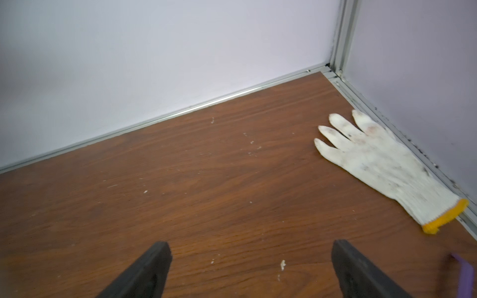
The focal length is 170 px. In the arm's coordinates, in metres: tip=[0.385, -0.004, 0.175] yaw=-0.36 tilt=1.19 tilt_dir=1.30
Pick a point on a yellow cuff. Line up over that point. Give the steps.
Yellow cuff: at (431, 227)
Spot straight below the gripper: (270, 279)
Offset right in the image ≈ 0.208 m
Offset up in the image ≈ 0.047 m
Image right, in the arm's axes = (cos(yaw), sin(yaw)) = (cos(-0.36), sin(-0.36)) = (0.936, -0.352)
Image up, in the arm's axes = (-sin(yaw), cos(yaw)) = (0.352, 0.936)
Move = offset right * image right + offset up * image up = 0.208 * (0.936, -0.352) + 0.047 * (0.352, 0.936) = (0.211, -0.029) m
New position = tip + move = (0.385, -0.004) + (0.211, -0.029) = (0.596, -0.033) m
Length of the move = sqrt(0.211^2 + (-0.029)^2) = 0.213 m
Lined up already (within 0.02 m)? 0.213 >= 0.02, so no
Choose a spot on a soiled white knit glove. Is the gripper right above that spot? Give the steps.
Soiled white knit glove: at (368, 152)
Spot straight below the gripper: (270, 279)
Offset right in the image ≈ 0.185 m
Offset up in the image ≈ 0.162 m
Image right, in the arm's axes = (cos(yaw), sin(yaw)) = (cos(-0.36), sin(-0.36)) = (0.936, -0.352)
Image up, in the arm's axes = (-sin(yaw), cos(yaw)) = (0.352, 0.936)
Move = offset right * image right + offset up * image up = 0.185 * (0.936, -0.352) + 0.162 * (0.352, 0.936) = (0.230, 0.087) m
New position = tip + move = (0.385, -0.004) + (0.230, 0.087) = (0.615, 0.083) m
Length of the move = sqrt(0.230^2 + 0.087^2) = 0.246 m
Lined up (within 0.02 m)? 0.246 >= 0.02, so no
